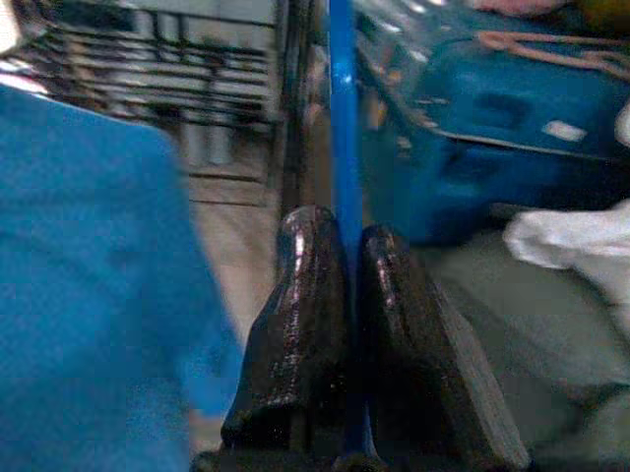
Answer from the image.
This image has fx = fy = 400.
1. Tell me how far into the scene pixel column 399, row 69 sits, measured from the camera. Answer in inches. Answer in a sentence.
In this image, the depth of pixel column 399, row 69 is roughly 18.7in.
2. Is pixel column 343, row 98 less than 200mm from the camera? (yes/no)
Yes.
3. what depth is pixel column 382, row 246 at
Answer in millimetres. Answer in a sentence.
From the viewpoint of this photo, pixel column 382, row 246 is 78mm away.
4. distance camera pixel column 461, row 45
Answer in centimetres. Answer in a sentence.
The camera is separated from pixel column 461, row 45 by 42.3cm.
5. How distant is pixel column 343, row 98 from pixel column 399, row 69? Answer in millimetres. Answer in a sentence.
Measured in 3D, the distance from pixel column 399, row 69 to pixel column 343, row 98 is 433mm.
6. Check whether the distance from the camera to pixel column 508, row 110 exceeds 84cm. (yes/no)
No.
